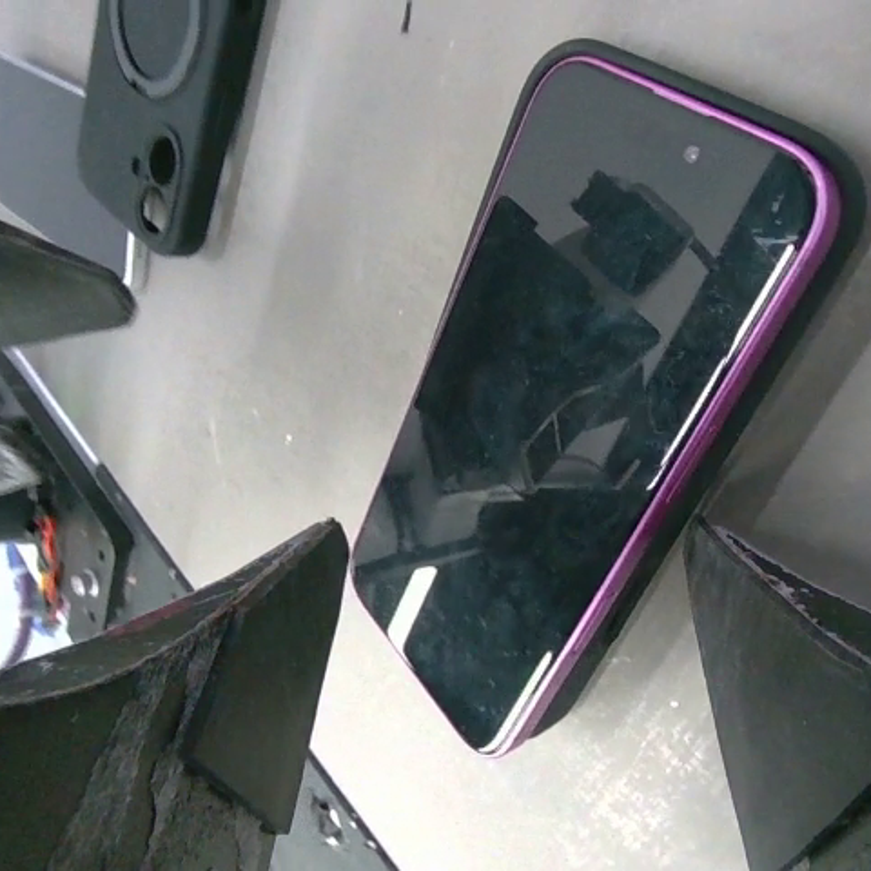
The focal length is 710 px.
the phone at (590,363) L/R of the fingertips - Right.
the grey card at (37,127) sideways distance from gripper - Left: 9 in.
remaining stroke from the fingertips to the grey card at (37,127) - 9 in.
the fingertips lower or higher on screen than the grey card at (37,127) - Lower.
